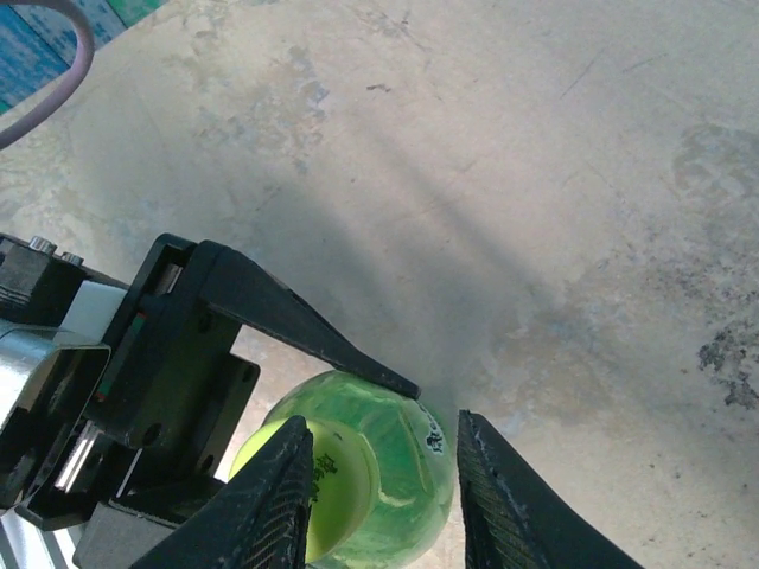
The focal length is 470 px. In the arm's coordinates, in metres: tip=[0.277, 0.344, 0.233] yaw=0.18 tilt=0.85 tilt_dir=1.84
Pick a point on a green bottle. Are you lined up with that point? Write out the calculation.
Green bottle: pixel (377, 488)
Spot straight below the gripper: (404, 445)
Offset right in the picture ~ -0.005 m
Offset up in the picture ~ -0.010 m
Picture right, in the arm's axes = (cos(yaw), sin(yaw)) = (cos(0.18), sin(0.18)) = (0.984, 0.179)
Picture up, in the arm's axes = (-sin(yaw), cos(yaw)) = (-0.179, 0.984)
Move = offset right * picture right + offset up * picture up = -0.005 * (0.984, 0.179) + (-0.010) * (-0.179, 0.984) = (-0.003, -0.011) m
New position = tip + move = (0.277, 0.344) + (-0.003, -0.011) = (0.274, 0.333) m
Length of the move = sqrt((-0.003)**2 + (-0.011)**2) = 0.011 m
Lined up (within 0.02 m)? 0.011 < 0.02, so yes
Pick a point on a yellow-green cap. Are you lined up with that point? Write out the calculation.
Yellow-green cap: pixel (346, 474)
Spot straight below the gripper: (404, 445)
Offset right in the picture ~ -0.010 m
Offset up in the picture ~ -0.006 m
Picture right, in the arm's axes = (cos(yaw), sin(yaw)) = (cos(0.18), sin(0.18)) = (0.984, 0.179)
Picture up, in the arm's axes = (-sin(yaw), cos(yaw)) = (-0.179, 0.984)
Move = offset right * picture right + offset up * picture up = -0.010 * (0.984, 0.179) + (-0.006) * (-0.179, 0.984) = (-0.009, -0.008) m
New position = tip + move = (0.277, 0.344) + (-0.009, -0.008) = (0.268, 0.336) m
Length of the move = sqrt((-0.009)**2 + (-0.008)**2) = 0.012 m
Lined up (within 0.02 m)? 0.012 < 0.02, so yes
